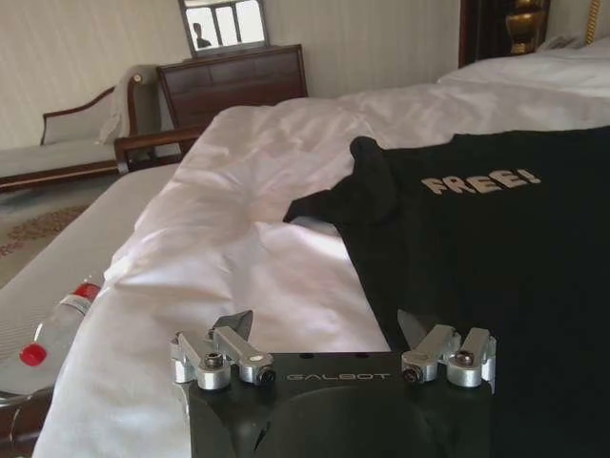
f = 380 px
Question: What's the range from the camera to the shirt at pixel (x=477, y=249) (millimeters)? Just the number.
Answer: 404

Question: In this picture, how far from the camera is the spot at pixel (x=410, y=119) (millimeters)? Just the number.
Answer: 1017

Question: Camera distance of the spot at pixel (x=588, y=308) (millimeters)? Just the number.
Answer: 314

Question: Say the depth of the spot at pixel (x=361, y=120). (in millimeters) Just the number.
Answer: 1056

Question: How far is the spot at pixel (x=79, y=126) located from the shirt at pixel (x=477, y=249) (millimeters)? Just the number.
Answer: 3796

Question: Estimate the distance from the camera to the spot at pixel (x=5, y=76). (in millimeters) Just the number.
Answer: 3209

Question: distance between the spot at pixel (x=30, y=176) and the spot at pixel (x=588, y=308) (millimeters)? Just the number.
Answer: 3592

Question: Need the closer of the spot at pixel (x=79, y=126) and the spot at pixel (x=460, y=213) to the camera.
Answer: spot at pixel (x=460, y=213)

